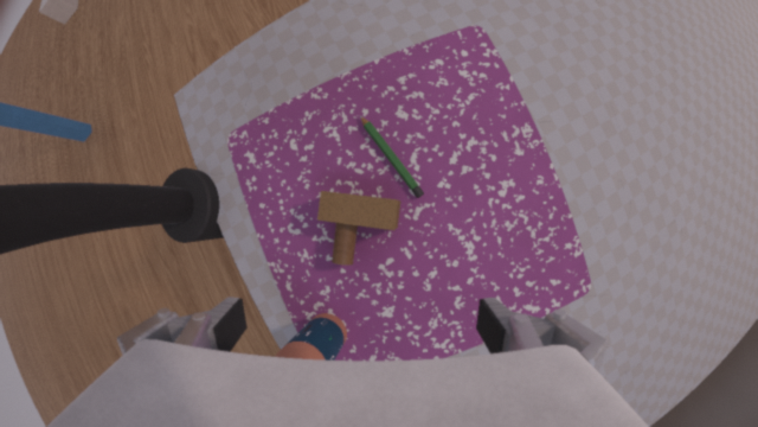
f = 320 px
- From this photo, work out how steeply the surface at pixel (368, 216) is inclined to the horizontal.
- Roughly 0 deg.
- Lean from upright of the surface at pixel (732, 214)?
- Roughly 90 deg.
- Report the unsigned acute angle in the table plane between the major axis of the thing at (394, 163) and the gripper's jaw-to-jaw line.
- Roughly 54 deg.
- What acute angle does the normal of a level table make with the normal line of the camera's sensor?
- Roughly 7 deg.
